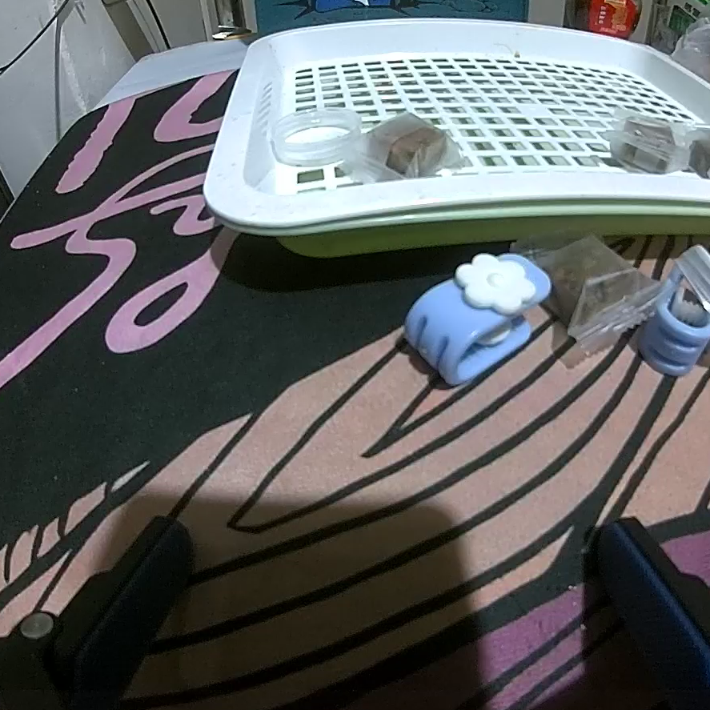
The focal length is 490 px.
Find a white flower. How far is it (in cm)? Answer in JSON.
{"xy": [496, 284], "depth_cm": 13.1}
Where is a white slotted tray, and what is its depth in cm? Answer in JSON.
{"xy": [527, 100], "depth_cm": 24.9}
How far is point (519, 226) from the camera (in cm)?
15.7
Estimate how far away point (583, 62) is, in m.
0.311
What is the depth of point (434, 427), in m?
0.133
